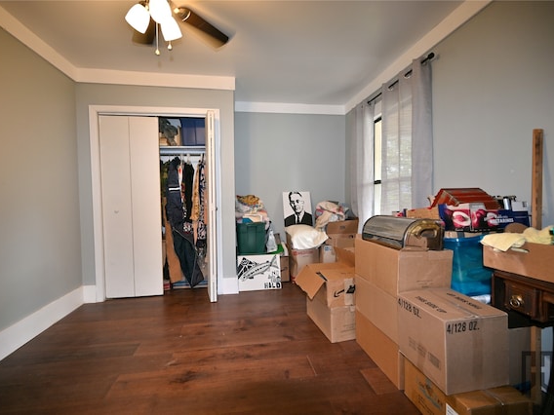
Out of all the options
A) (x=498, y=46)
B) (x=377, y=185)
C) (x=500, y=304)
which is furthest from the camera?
(x=377, y=185)

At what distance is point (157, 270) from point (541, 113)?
3.24 m

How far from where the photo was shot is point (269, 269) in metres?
2.74

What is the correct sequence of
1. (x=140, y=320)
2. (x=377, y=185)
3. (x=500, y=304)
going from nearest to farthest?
(x=500, y=304) < (x=140, y=320) < (x=377, y=185)

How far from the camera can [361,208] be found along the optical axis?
9.91 ft

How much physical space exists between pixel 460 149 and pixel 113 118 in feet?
10.4

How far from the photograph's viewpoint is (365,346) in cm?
159

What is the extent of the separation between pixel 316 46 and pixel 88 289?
3291 mm

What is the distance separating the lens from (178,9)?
1.44 metres

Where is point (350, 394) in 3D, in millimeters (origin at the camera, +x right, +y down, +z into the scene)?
(392, 1013, 1262)

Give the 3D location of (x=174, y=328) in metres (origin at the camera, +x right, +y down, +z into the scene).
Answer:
(-0.87, 1.01, 1.87)

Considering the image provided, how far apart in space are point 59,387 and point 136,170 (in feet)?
6.07

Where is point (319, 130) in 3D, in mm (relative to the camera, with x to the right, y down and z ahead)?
(619, -1166, 3477)

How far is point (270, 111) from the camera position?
331 cm

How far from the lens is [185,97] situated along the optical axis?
2.45m

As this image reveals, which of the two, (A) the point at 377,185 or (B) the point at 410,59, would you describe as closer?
(B) the point at 410,59

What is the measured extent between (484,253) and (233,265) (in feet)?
7.10

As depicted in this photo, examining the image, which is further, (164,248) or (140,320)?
(164,248)

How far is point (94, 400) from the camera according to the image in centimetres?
119

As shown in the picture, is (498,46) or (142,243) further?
(142,243)

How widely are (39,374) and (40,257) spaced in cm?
89

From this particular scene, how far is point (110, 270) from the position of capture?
2402 mm

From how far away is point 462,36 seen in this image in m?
1.69
